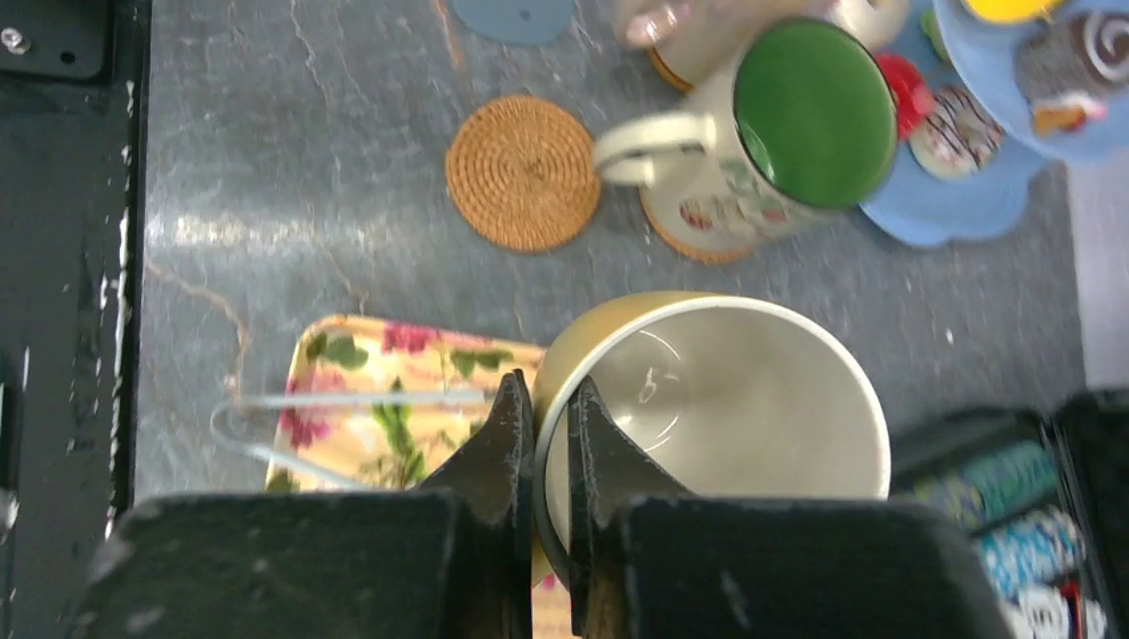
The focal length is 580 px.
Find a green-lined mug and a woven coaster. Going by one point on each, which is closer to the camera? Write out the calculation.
Green-lined mug: pixel (746, 165), depth ≈ 27.7 cm
Woven coaster: pixel (523, 183), depth ≈ 35.7 cm
Comparison: 27.7 < 35.7
Closer to the camera: green-lined mug
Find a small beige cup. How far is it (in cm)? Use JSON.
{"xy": [735, 389], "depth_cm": 17.2}
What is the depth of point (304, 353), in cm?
30.6
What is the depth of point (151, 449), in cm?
29.4
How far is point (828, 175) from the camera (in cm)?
31.6
